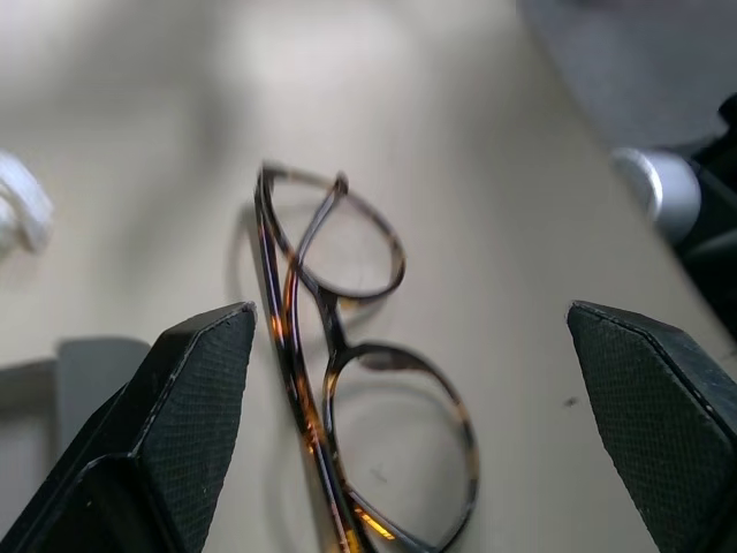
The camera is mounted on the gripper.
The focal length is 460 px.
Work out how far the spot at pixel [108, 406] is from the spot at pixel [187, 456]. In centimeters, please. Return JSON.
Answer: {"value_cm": 1.4}
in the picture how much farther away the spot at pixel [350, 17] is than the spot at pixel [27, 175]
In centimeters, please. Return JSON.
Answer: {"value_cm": 6.6}
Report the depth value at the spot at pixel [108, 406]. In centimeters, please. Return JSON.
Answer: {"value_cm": 6.4}
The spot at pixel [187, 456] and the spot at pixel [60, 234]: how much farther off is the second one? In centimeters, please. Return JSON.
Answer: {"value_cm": 8.6}
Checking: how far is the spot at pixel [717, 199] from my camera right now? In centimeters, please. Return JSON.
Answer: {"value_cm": 30.3}
